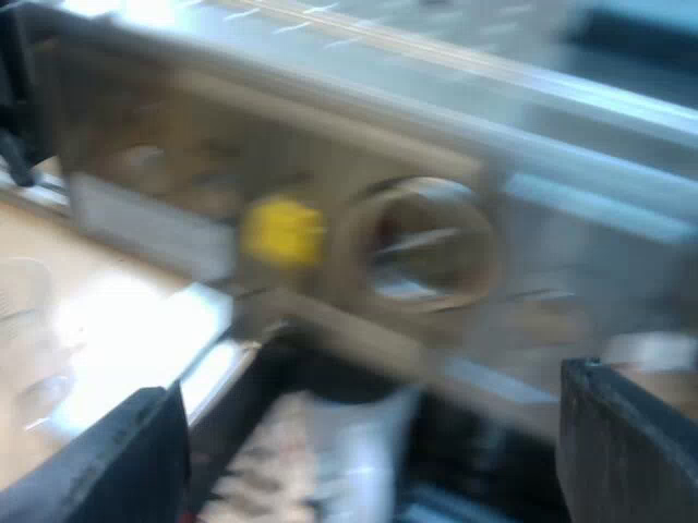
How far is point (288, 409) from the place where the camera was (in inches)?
17.53

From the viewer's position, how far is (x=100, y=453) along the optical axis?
0.075m

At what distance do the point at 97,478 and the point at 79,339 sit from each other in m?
0.510

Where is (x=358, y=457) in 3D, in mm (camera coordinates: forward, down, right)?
(421, 116, 0)

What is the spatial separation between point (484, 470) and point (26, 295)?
1.328 ft

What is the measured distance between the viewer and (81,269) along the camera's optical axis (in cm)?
59.8

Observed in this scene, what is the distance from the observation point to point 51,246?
2.023 feet

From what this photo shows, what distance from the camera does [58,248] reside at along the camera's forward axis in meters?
0.616

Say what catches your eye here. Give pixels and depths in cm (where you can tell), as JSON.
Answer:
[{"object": "measuring glass", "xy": [24, 316]}, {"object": "wooden table", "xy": [120, 323], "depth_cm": 55.6}, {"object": "round gauge", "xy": [420, 245]}, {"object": "blurred mug", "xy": [338, 458], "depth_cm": 42.0}]

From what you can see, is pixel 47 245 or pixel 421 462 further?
pixel 47 245

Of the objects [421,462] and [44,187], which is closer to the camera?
[421,462]

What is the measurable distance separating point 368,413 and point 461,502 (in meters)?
0.081

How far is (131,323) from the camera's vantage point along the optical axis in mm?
555

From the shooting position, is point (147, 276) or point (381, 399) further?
point (147, 276)

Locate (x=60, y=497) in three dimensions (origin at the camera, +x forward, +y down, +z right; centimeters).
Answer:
(6.7, 2.2, -3.0)

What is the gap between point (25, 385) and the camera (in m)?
0.497

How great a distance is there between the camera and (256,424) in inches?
17.10

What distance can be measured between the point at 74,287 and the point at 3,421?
146 mm
